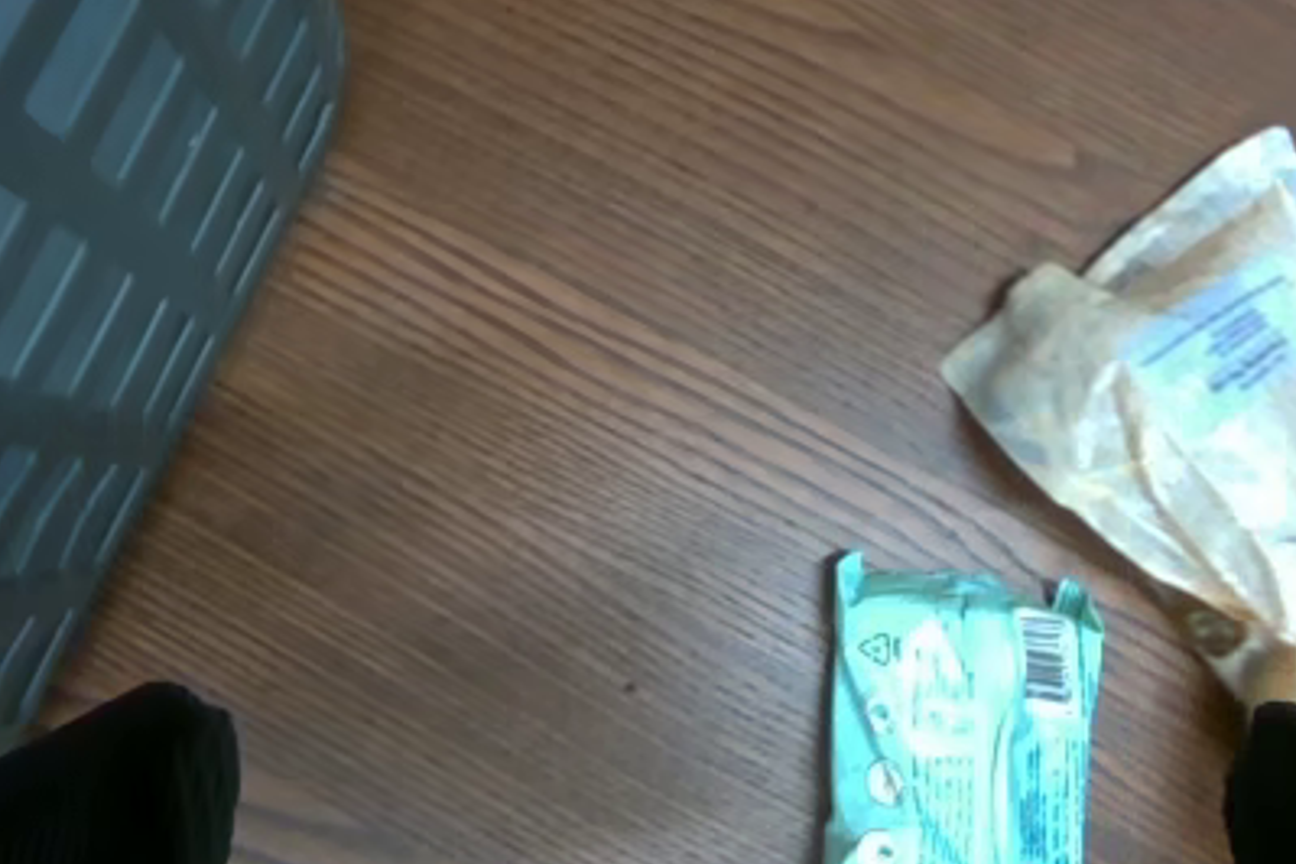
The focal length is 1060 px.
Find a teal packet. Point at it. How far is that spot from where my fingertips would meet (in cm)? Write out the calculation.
Where the fingertips would meet: pixel (708, 750), depth ≈ 9.5 cm
Teal packet: pixel (963, 696), depth ≈ 29.4 cm
Ahead = object depth - fingertip depth = 29.4 - 9.5 = 19.9 cm
Right of the fingertips ≈ 6.9 cm
Down from the fingertips ≈ 5.6 cm
Distance = √(ahead² + right² + down²) = √(19.9² + 6.9² + 5.6²) = 21.8 cm
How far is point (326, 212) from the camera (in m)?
0.32
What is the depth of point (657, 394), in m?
0.32
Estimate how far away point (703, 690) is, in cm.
30.8
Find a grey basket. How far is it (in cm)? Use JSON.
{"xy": [11, 53], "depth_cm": 14.2}
